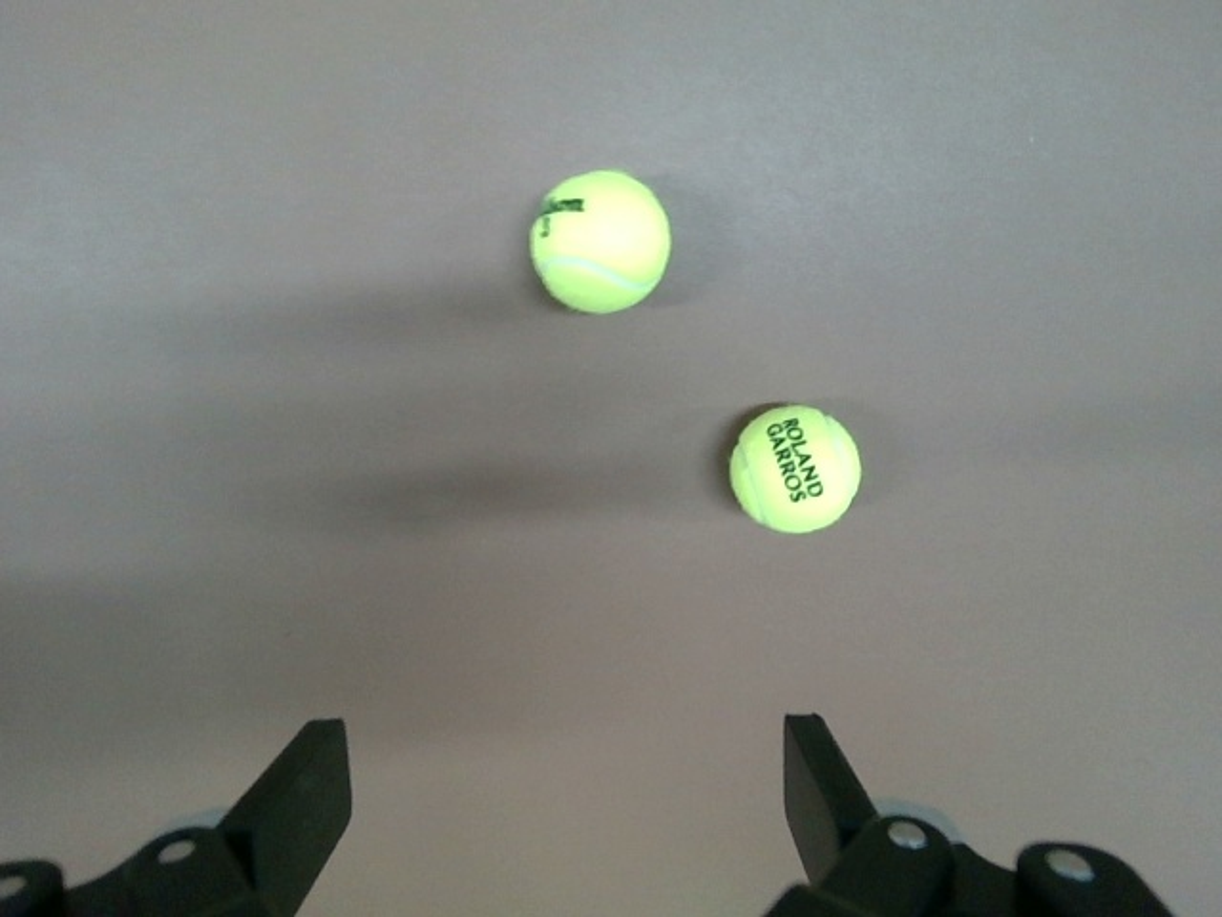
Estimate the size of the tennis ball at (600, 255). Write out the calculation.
Actual size ≈ 6.5 cm
Edges: (600, 170), (600, 312)
Size in the image = 312 - 170 = 142 px
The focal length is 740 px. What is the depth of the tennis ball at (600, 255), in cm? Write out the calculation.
Depth = focal length * actual size / size in the image = 740 * 6.5 / 142 = 33.9 cm
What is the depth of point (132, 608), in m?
0.455
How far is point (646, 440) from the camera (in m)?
0.426
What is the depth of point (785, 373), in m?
0.415
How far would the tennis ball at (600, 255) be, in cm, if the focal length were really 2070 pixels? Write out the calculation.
Depth = focal length * actual size / size in the image = 2070 * 6.5 / 142 = 94.8 cm
